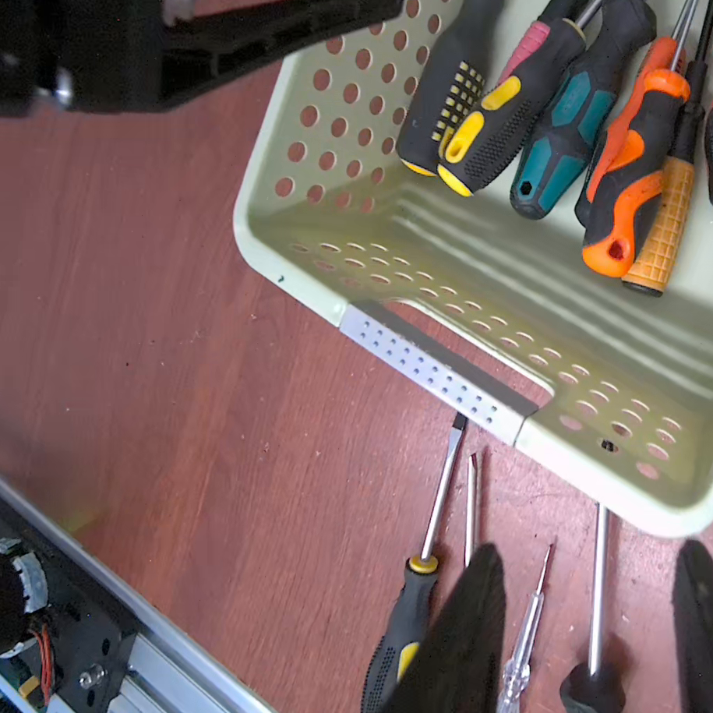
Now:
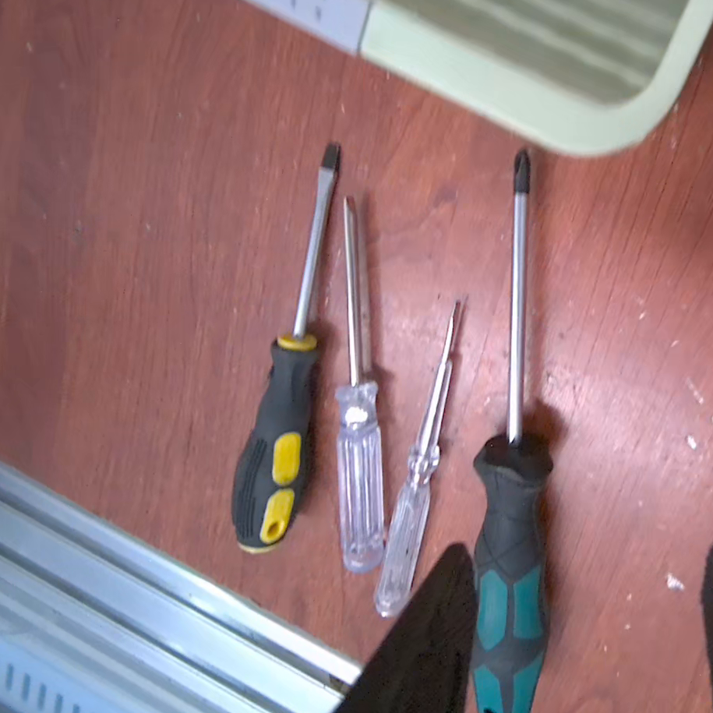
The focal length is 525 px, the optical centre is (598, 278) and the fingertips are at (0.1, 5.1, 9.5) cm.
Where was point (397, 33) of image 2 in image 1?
[539, 441]
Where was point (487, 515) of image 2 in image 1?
out of view
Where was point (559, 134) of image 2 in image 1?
[646, 522]
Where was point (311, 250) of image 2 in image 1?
[441, 488]
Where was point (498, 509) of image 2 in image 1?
out of view
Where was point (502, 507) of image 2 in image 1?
out of view
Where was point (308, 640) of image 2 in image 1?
out of view
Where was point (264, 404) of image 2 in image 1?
[394, 614]
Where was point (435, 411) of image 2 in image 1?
[528, 635]
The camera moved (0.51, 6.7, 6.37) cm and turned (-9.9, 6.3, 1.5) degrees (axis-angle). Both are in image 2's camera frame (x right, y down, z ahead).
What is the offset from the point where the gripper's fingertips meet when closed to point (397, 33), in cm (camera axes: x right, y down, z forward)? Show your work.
In image 1: (539, 441)
Lens distortion: small, but non-square pixels can throw off triangulation
Depth ≈ 10.6 cm
Right of the camera ≈ -4.1 cm
Down from the camera ≈ -4.6 cm
From the fingertips = (right, down, depth) - fingertips = (-4.1, -4.6, 10.6) - (0.1, 5.1, 9.5) = (-4.2, -9.7, 1.1) cm
Between the fingers? no
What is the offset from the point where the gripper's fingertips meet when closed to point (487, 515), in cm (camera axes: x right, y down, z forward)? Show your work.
In image 1: out of view, so can't triangulate
Depth ≈ 19.6 cm
Right of the camera ≈ -4.1 cm
Down from the camera ≈ 8.2 cm
From the fingertips = (right, down, depth) - fingertips = (-4.1, 8.2, 19.6) - (0.1, 5.1, 9.5) = (-4.2, 3.1, 10.1) cm
Between the fingers? no
